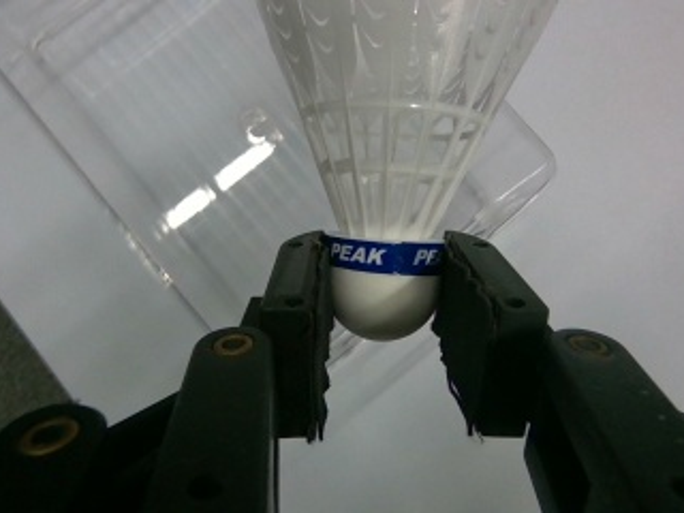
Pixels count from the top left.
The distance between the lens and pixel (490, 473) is 25.6 cm.
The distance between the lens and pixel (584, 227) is 27.0 cm.
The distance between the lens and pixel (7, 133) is 26.7 cm.
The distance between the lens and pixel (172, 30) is 27.6 cm.
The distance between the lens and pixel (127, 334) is 25.8 cm.
